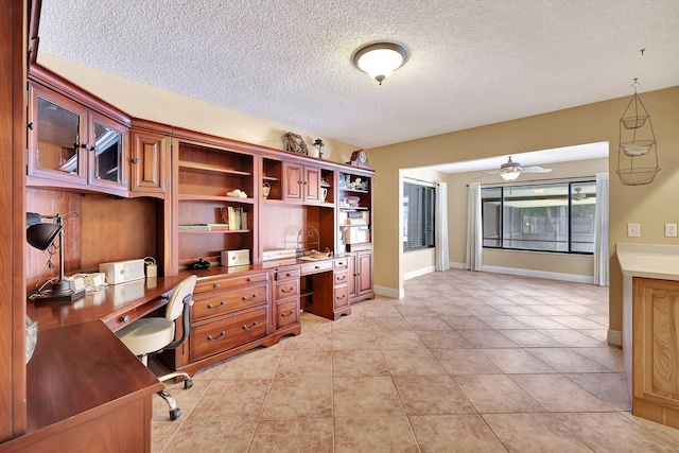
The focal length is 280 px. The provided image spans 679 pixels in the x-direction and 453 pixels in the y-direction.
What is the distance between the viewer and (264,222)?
11.8 feet

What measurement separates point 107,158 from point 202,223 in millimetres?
1070

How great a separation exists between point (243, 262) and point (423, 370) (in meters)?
2.08

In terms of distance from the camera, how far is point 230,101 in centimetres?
306

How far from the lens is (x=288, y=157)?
11.2 feet

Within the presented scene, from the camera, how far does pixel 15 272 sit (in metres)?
0.66

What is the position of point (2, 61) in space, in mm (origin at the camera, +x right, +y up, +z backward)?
(-763, 375, -640)

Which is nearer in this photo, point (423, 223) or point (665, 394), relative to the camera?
point (665, 394)

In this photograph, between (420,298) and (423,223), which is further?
(423,223)

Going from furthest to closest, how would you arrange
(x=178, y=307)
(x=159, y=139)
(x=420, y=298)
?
1. (x=420, y=298)
2. (x=159, y=139)
3. (x=178, y=307)

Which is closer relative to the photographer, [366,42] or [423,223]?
[366,42]

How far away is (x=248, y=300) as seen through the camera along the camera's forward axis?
9.08 feet

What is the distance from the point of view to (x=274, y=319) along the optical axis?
2996mm

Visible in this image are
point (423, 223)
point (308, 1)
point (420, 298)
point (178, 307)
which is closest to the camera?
point (308, 1)

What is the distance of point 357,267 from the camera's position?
168 inches

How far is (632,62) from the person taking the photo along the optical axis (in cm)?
226

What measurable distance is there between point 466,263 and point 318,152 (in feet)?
17.0

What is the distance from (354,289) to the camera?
425 centimetres

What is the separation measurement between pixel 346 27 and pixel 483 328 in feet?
11.2

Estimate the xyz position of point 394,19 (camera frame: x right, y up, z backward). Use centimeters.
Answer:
(35, 132, -181)

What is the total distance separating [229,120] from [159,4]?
1601 mm

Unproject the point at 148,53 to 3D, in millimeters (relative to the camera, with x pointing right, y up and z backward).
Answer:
(-1475, 1332, -2178)

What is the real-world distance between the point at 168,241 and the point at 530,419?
10.1 ft
